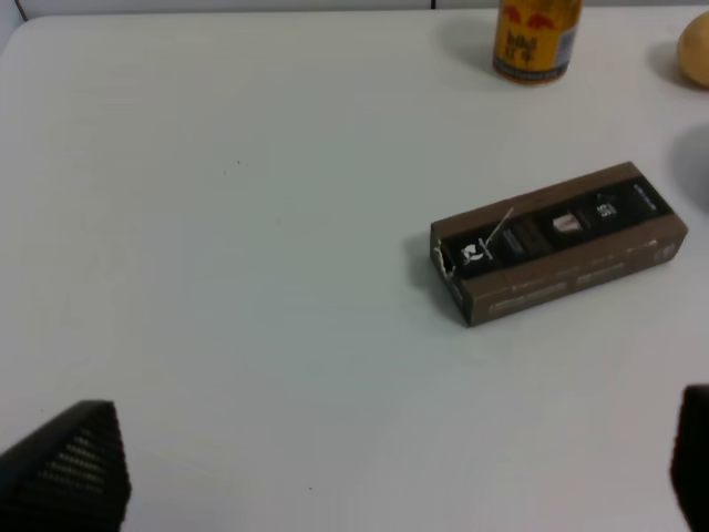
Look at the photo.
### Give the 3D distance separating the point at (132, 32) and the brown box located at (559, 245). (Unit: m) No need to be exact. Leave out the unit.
0.47

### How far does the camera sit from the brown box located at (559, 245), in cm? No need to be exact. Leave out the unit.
42

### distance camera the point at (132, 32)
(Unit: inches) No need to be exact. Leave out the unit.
26

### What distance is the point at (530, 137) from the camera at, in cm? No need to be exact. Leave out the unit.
54

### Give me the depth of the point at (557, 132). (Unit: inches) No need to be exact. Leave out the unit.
22

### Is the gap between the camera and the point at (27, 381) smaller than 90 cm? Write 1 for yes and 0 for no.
1

